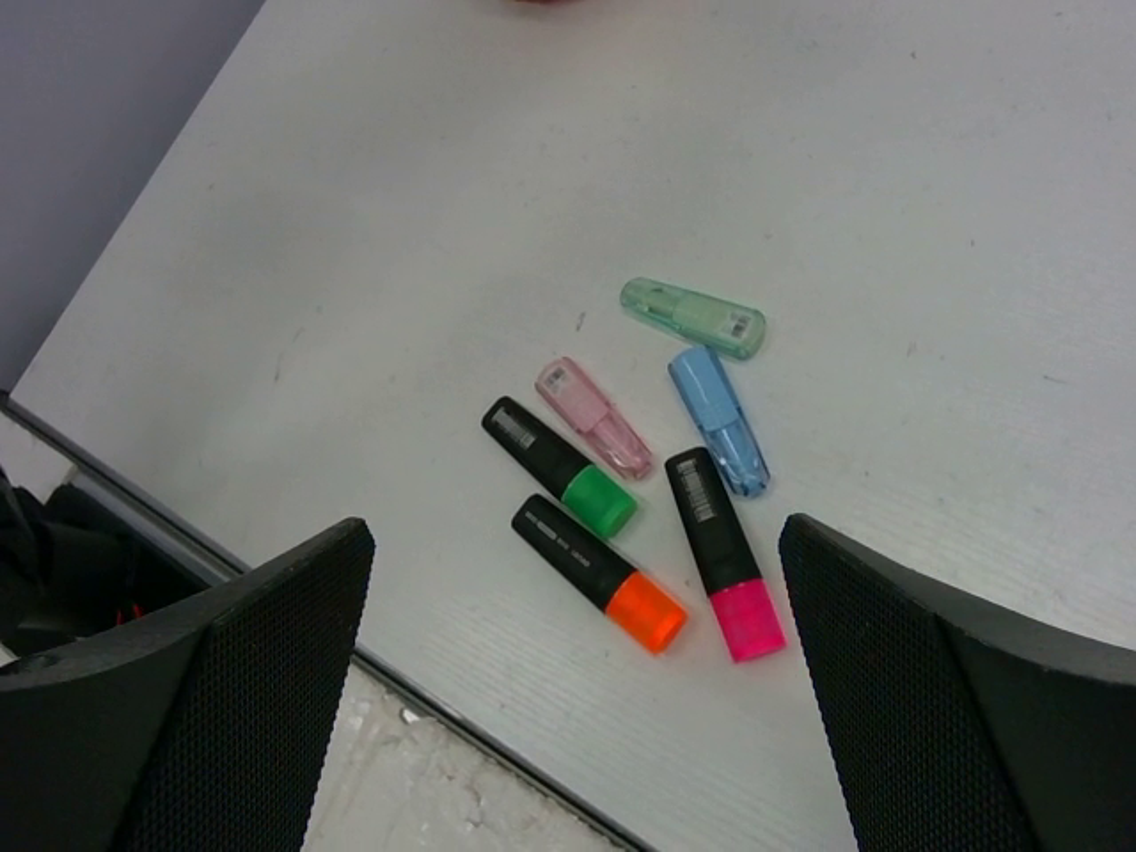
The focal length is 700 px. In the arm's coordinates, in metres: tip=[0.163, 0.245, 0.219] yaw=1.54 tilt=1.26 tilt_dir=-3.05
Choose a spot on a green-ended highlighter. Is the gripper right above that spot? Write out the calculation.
Green-ended highlighter: at (707, 320)
Going straight down, the gripper lands at: (729, 617)
Error right in the image ≈ -0.002 m
Error up in the image ≈ 0.154 m
Image right, in the arm's axes = (cos(yaw), sin(yaw)) = (cos(1.54), sin(1.54)) = (0.031, 1.000)
Image up, in the arm's axes = (-sin(yaw), cos(yaw)) = (-1.000, 0.031)
Move = error right × image right + error up × image up = -0.002 × (0.031, 1.000) + 0.154 × (-1.000, 0.031) = (-0.154, 0.003) m
New position = tip + move = (0.163, 0.245) + (-0.154, 0.003) = (0.009, 0.248) m
Distance to move = √((-0.154)² + 0.003²) = 0.154 m
Lined up (within 0.02 m)? 0.154 ≥ 0.02, so no
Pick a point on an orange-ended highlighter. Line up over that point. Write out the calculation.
Orange-ended highlighter: at (606, 577)
Going straight down, the gripper lands at: (729, 617)
Error right in the image ≈ -0.059 m
Error up in the image ≈ 0.020 m
Image right, in the arm's axes = (cos(yaw), sin(yaw)) = (cos(1.54), sin(1.54)) = (0.031, 1.000)
Image up, in the arm's axes = (-sin(yaw), cos(yaw)) = (-1.000, 0.031)
Move = error right × image right + error up × image up = -0.059 × (0.031, 1.000) + 0.020 × (-1.000, 0.031) = (-0.022, -0.058) m
New position = tip + move = (0.163, 0.245) + (-0.022, -0.058) = (0.141, 0.187) m
Distance to move = √((-0.022)² + (-0.058)²) = 0.062 m
Lined up to begin with (within 0.02 m)? 0.062 ≥ 0.02, so no
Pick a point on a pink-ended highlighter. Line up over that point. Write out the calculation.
Pink-ended highlighter: at (565, 386)
Going straight down, the gripper lands at: (729, 617)
Error right in the image ≈ -0.082 m
Error up in the image ≈ 0.128 m
Image right, in the arm's axes = (cos(yaw), sin(yaw)) = (cos(1.54), sin(1.54)) = (0.031, 1.000)
Image up, in the arm's axes = (-sin(yaw), cos(yaw)) = (-1.000, 0.031)
Move = error right × image right + error up × image up = -0.082 × (0.031, 1.000) + 0.128 × (-1.000, 0.031) = (-0.131, -0.078) m
New position = tip + move = (0.163, 0.245) + (-0.131, -0.078) = (0.032, 0.167) m
Distance to move = √((-0.131)² + (-0.078)²) = 0.152 m
Lined up to begin with (within 0.02 m)? 0.152 ≥ 0.02, so no
